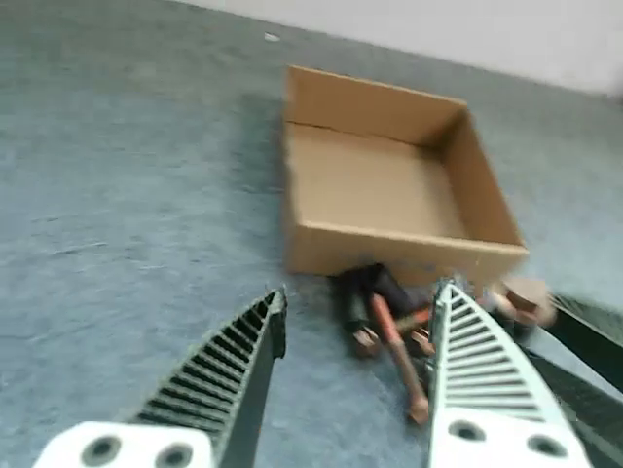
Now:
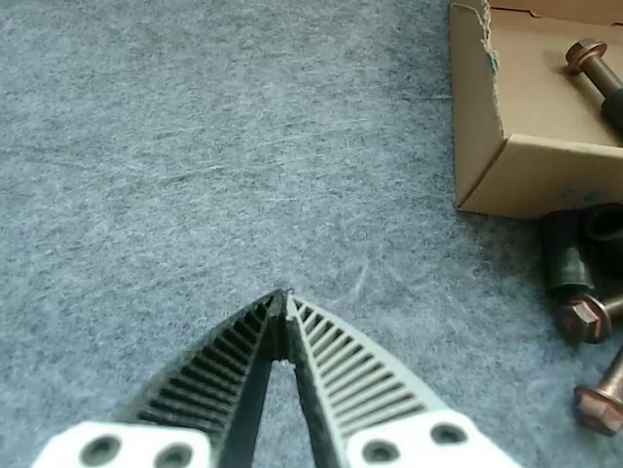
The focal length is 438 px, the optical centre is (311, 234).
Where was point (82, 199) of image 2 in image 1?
out of view
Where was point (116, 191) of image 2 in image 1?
[10, 265]
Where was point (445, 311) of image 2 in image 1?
hidden
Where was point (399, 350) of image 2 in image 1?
hidden
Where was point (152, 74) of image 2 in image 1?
[42, 169]
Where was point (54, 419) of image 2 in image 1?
out of view
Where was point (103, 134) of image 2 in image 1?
out of view
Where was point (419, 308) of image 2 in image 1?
hidden
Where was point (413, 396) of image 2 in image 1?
on the gripper
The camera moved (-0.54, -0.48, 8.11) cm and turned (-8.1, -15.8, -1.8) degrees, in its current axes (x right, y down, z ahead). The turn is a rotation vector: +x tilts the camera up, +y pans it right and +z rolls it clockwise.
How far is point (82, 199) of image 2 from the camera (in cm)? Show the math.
Same point in image 1: out of view, so can't triangulate
Depth by eye ≈ 19.9 cm
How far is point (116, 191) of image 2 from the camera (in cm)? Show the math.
Same point in image 1: (10, 265)
Lens distortion: small
Corrected for the turn = (10, 265) rotated by (8.1, 15.8, 1.8) degrees = (163, 196)
Shift in x = 163 - 116 = 47 px
Pixels from centre = 163 - 311 = -148 px
Depth = (focal length * move right - pixels from centre * move ahead) / shift = (438 * (-0.54) - (-148) * 8.11) / 47 = (-236.52 - (-1200.28)) / 47 = 963.76 / 47 = 20.5 cm
